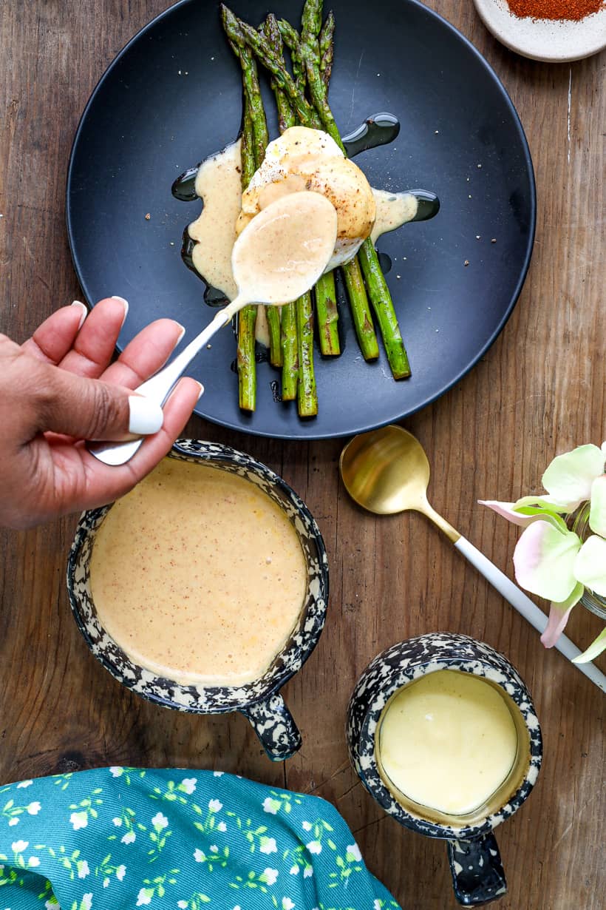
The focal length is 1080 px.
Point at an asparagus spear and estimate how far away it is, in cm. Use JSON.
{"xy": [288, 308], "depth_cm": 58.5}
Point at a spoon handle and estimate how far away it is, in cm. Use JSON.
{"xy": [159, 391], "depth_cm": 51.5}
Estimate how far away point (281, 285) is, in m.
0.569
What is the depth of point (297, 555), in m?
0.579
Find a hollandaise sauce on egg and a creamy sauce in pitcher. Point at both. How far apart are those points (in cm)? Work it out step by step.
Hollandaise sauce on egg: pixel (282, 179), depth ≈ 56.8 cm
Creamy sauce in pitcher: pixel (198, 575), depth ≈ 57.8 cm
Gap in the image plane ≈ 21.3 cm
Depth gap = 57.8 - 56.8 = 1.0 cm
Total distance = sqrt(gap in the image plane^2 + depth gap^2) = sqrt(21.3^2 + 1.0^2) = 21.3 cm
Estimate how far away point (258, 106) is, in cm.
58.6
